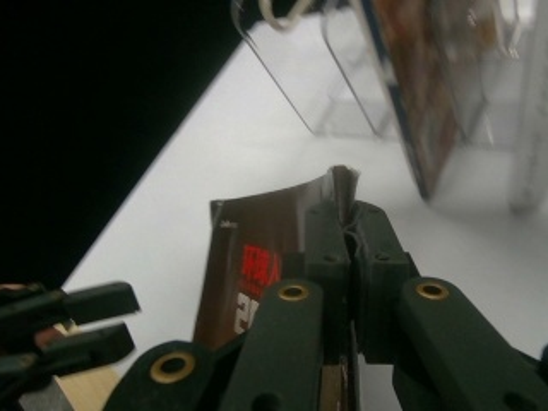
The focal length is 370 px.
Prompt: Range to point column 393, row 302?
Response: 7.4 cm

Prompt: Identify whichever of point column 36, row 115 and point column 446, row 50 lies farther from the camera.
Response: Point column 36, row 115

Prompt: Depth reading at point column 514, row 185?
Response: 21.8 cm

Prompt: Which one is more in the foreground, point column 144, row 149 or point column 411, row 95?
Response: Point column 411, row 95

